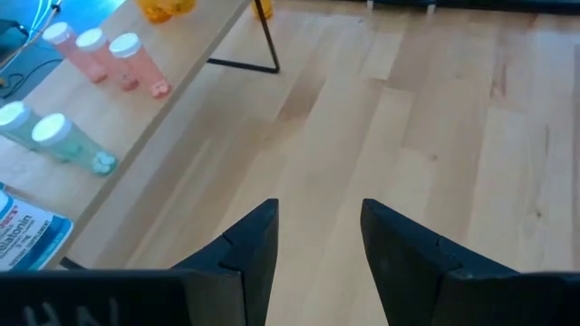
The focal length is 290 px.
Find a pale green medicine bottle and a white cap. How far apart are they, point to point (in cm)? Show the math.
Pale green medicine bottle: pixel (61, 139), depth ≈ 22.2 cm
White cap: pixel (125, 44), depth ≈ 25.9 cm
Offset in the image plane ≈ 9.3 cm
Depth offset = 25.9 - 22.2 = 3.7 cm
Total distance = √(offset in the image plane² + depth offset²) = √(9.3² + 3.7²) = 10.0 cm
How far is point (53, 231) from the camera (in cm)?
22.8
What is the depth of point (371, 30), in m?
0.520
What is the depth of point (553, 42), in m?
0.435
